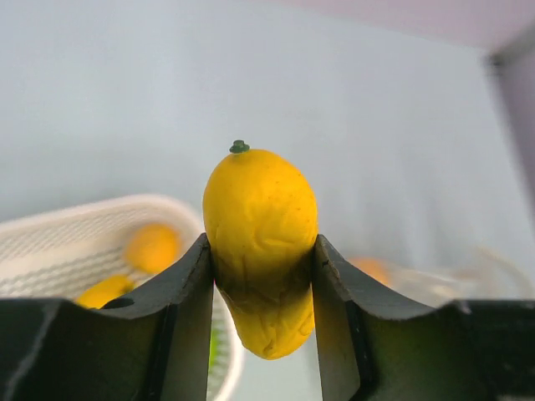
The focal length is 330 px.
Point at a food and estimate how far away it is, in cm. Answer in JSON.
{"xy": [259, 200], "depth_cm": 11.3}
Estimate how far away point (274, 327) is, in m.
0.132
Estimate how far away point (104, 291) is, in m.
0.335
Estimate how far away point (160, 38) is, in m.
0.494
